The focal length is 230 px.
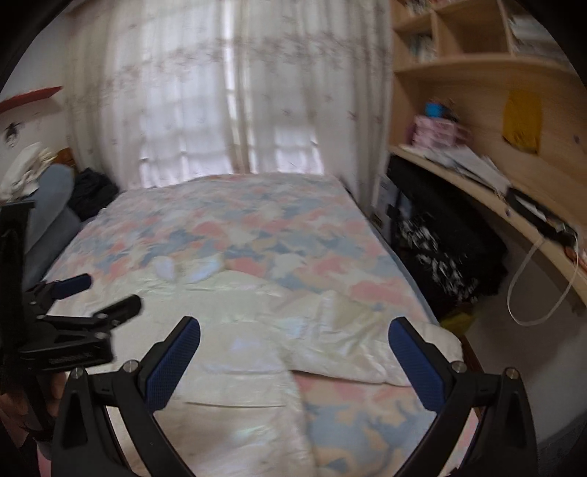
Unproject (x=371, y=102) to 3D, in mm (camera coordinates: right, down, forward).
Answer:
(441, -861, 1027)

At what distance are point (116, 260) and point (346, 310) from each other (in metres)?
0.831

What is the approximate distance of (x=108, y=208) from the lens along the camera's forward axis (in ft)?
3.308

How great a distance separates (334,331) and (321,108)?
118.7 cm

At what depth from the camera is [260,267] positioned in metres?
0.641

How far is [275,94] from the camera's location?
1.099 m

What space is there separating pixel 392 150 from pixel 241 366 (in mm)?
1197

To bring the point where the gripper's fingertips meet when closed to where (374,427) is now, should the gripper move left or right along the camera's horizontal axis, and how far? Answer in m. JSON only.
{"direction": "right", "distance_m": 0.134}

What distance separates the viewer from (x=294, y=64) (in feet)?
3.175

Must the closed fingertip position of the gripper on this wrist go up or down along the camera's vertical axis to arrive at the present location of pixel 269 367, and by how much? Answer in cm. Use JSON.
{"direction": "down", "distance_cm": 17.0}

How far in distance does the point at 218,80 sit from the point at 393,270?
4.492 feet

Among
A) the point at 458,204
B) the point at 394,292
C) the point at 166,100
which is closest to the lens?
the point at 394,292

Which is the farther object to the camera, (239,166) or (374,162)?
(239,166)

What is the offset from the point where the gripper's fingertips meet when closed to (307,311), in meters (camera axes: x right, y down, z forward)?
(0.026, 0.084, 0.315)

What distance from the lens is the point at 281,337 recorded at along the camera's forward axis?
0.412m

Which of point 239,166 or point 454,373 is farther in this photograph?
point 239,166

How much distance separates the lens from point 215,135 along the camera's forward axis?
1.232 metres

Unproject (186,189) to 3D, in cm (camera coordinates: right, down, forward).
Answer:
(-63.5, -36.7, 118.0)

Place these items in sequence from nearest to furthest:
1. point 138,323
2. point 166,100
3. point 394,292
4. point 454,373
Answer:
point 454,373
point 138,323
point 394,292
point 166,100

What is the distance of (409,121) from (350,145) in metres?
0.389

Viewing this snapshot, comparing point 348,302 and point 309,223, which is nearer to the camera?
point 348,302

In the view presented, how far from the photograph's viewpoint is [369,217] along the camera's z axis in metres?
1.465

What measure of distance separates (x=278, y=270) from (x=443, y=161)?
720 mm

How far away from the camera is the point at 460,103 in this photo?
2.242 ft

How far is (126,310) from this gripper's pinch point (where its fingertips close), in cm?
13.9

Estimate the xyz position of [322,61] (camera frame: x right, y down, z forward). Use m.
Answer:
(0.153, -1.056, 0.901)

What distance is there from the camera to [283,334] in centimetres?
41.6
